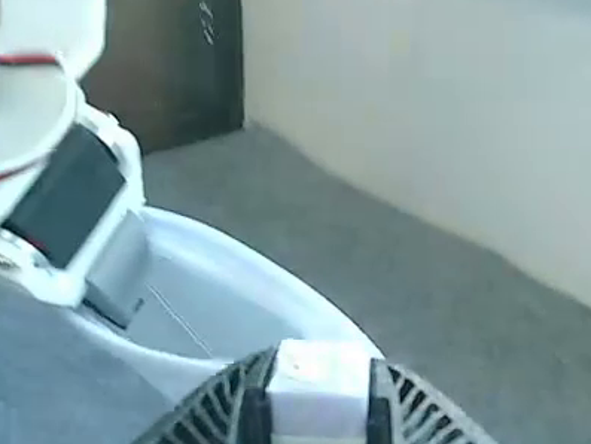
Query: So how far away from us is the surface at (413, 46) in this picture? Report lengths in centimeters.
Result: 58.7
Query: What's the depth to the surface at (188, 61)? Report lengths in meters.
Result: 0.766
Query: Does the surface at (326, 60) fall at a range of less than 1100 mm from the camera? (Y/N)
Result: Y
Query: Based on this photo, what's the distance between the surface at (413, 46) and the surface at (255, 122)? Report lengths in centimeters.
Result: 26.7
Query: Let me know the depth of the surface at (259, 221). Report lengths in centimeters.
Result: 62.8
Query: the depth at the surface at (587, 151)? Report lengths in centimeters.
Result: 48.7
